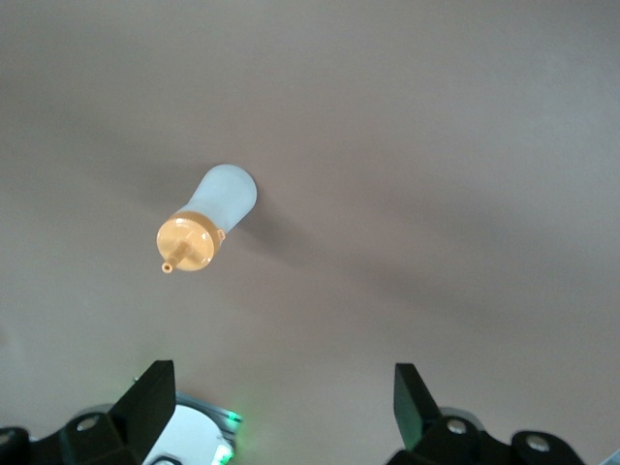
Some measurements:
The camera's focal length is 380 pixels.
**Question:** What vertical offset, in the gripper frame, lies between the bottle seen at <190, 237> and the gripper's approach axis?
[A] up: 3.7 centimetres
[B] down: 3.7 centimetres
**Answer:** A

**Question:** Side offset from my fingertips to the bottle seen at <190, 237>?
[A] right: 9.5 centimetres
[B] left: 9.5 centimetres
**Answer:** B

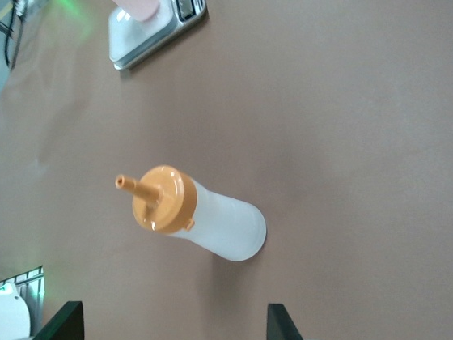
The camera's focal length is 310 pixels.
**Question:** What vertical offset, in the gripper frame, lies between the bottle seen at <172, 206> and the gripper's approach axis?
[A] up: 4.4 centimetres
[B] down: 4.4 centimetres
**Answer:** A

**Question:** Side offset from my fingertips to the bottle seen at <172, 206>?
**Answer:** left: 0.8 centimetres

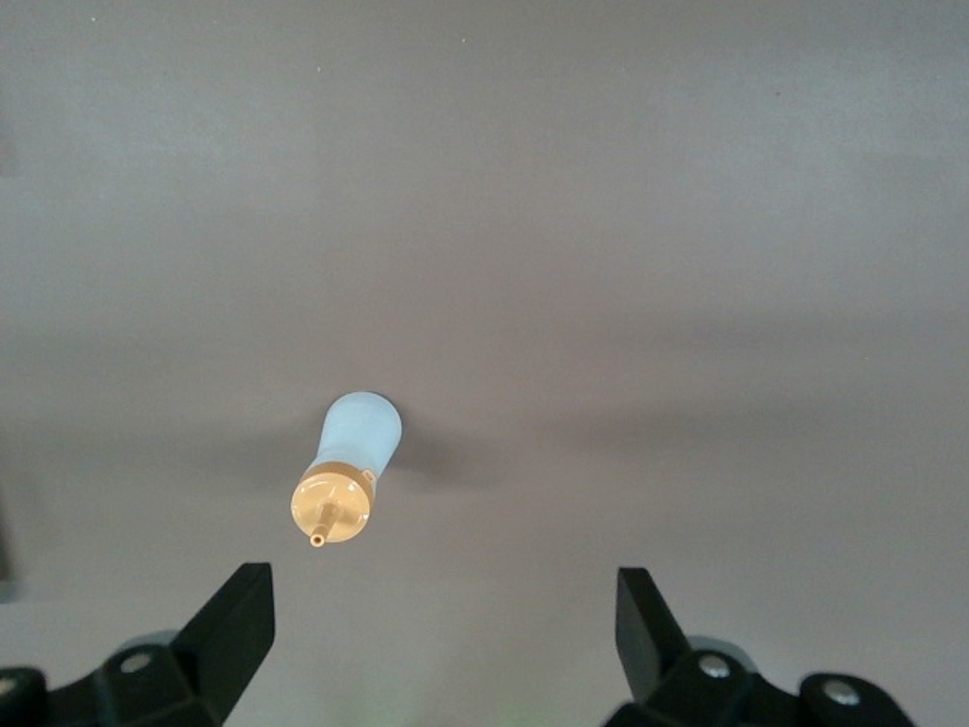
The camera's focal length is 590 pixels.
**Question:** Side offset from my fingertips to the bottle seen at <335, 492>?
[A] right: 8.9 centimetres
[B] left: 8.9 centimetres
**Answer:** B

